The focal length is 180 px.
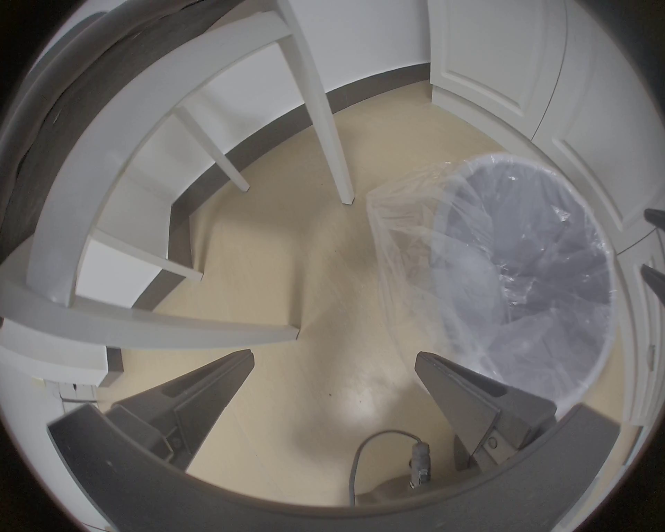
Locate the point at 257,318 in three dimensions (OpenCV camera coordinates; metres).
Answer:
(-0.177, 0.122, 0.393)

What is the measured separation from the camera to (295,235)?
433 mm

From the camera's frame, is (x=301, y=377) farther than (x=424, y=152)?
No

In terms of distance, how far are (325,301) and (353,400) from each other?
0.205 metres

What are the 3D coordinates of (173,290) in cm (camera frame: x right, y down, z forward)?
(-57.1, 8.7, 50.8)

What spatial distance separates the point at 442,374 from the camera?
61 mm

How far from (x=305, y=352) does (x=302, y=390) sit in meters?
0.084

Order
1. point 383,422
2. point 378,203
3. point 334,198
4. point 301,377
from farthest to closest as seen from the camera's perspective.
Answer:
point 334,198, point 378,203, point 301,377, point 383,422

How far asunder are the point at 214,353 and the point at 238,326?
1.014ft

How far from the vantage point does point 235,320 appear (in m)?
0.407

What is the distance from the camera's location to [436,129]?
1.435 ft

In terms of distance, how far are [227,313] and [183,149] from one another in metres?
0.552

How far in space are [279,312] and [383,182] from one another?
40.2 cm

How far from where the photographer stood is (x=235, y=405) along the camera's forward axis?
0.337 m

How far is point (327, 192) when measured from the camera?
451 mm

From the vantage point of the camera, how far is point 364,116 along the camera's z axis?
1.739ft

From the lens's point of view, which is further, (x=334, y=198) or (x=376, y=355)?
(x=334, y=198)

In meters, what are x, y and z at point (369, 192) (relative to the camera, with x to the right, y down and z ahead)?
(0.093, -0.184, 0.419)

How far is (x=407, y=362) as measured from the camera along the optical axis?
0.952 feet

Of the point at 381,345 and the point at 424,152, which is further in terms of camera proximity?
the point at 424,152

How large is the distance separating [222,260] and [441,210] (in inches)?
21.48

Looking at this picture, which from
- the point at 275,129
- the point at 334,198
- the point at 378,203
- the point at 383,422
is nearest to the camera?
the point at 383,422

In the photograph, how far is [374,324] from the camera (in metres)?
0.328
